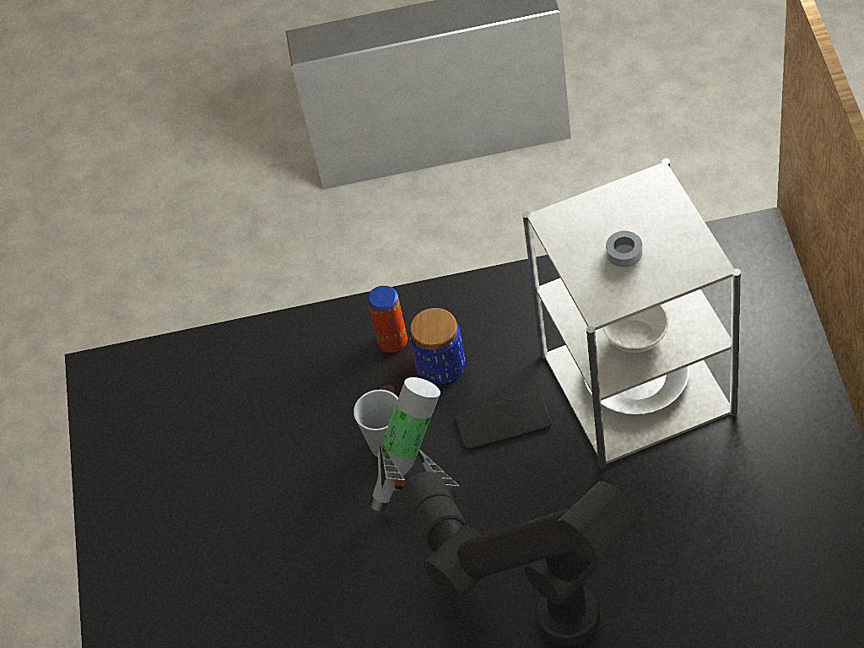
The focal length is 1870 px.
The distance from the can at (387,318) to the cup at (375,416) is 17 cm.
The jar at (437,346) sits 314 cm from the camera.
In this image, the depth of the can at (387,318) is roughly 320 cm.
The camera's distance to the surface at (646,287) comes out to 282 cm.
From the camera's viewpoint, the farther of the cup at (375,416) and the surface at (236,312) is the surface at (236,312).
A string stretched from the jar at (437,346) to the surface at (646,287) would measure 46 cm.
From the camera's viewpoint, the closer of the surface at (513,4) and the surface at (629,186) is the surface at (629,186).
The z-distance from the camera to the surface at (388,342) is 325 cm.
